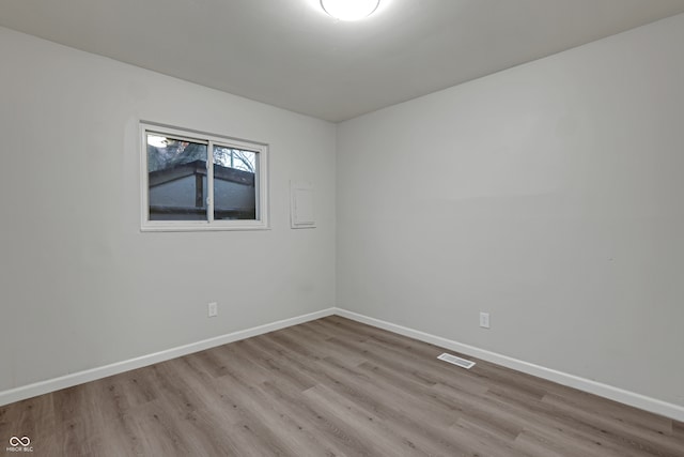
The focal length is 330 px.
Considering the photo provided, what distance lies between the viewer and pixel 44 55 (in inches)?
91.2

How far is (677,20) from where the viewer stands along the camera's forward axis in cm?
203

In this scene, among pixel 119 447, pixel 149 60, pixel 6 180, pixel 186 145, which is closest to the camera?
pixel 119 447

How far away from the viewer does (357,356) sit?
2982 millimetres

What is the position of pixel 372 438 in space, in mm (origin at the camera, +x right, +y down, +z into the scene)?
(173, 1191, 1870)

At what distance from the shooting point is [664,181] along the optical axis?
209 centimetres

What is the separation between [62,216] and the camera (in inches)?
94.5

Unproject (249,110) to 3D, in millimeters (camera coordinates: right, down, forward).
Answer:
(-965, -1227, 3432)

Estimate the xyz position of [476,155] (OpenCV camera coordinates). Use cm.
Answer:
(120, -65, 295)

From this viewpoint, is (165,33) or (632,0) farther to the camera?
(165,33)

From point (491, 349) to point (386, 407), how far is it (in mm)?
1223

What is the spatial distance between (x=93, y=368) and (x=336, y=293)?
2.59 metres

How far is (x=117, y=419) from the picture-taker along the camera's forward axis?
204cm

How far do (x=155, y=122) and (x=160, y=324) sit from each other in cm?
174

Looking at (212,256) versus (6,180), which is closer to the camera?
(6,180)

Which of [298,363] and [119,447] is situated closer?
[119,447]

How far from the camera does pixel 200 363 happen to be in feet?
9.29

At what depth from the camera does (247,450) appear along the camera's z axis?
5.80ft

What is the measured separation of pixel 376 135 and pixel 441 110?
0.84 m

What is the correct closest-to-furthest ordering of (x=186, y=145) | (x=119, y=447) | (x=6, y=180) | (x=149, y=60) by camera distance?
(x=119, y=447), (x=6, y=180), (x=149, y=60), (x=186, y=145)

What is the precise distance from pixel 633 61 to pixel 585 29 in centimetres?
39

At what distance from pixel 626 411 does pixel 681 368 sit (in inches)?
16.5

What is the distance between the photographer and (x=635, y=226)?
86.1 inches
